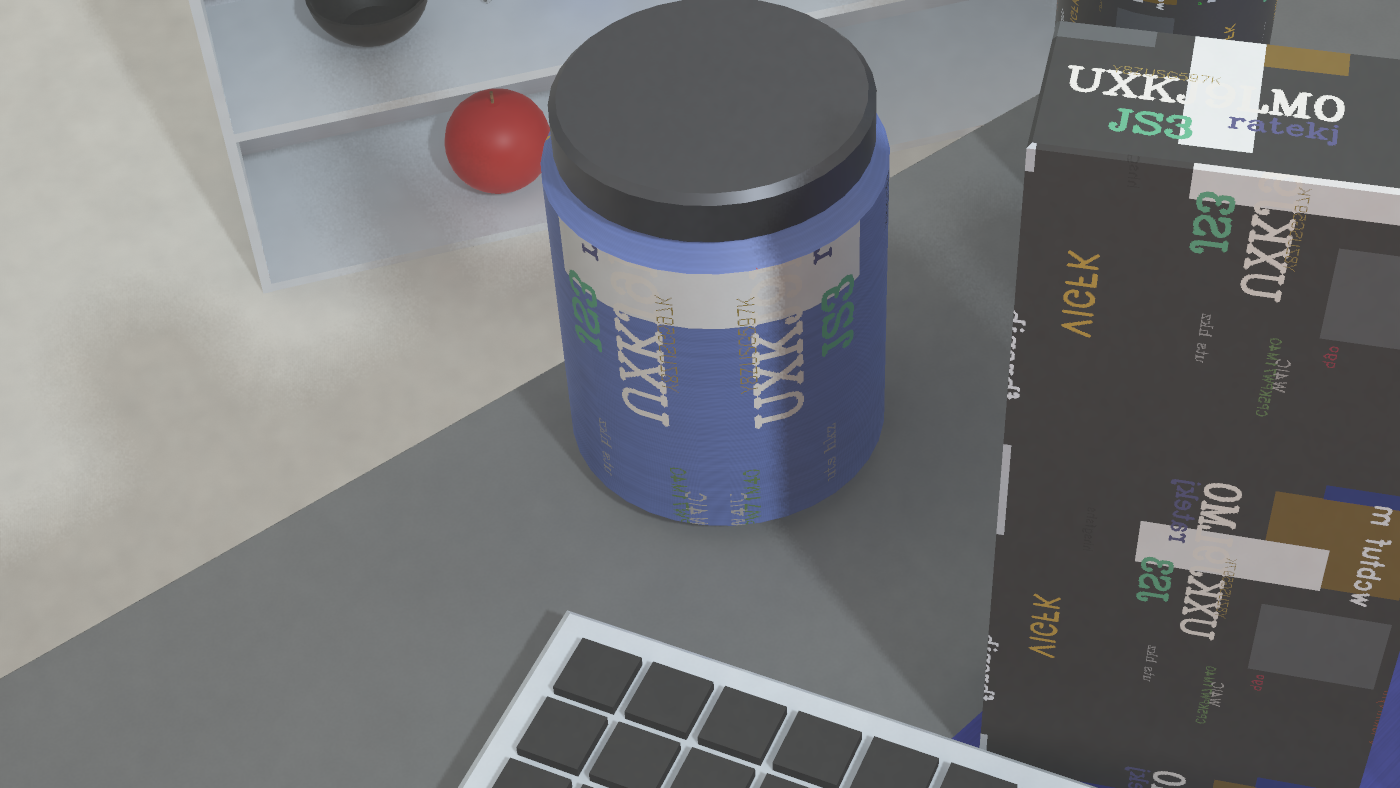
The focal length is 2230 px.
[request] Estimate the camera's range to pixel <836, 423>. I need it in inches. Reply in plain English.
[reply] In camera coordinates, pixel <836, 423> has a depth of 22.4 inches.
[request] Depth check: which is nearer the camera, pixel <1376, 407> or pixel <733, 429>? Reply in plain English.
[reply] Between pixel <1376, 407> and pixel <733, 429>, the one closer to the camera is pixel <1376, 407>.
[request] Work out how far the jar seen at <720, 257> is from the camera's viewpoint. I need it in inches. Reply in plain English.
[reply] The range from the camera to the jar seen at <720, 257> is 20.3 inches.
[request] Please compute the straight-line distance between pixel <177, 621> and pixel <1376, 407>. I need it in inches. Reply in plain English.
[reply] A string stretched from pixel <177, 621> to pixel <1376, 407> would measure 12.2 inches.
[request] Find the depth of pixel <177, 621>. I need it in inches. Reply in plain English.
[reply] Pixel <177, 621> lies at roughly 22.6 inches from the camera.
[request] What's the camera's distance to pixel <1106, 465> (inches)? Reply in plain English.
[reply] In this image, the depth of pixel <1106, 465> is roughly 17.6 inches.
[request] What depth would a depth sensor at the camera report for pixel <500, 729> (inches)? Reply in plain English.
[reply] In camera coordinates, pixel <500, 729> has a depth of 20.8 inches.
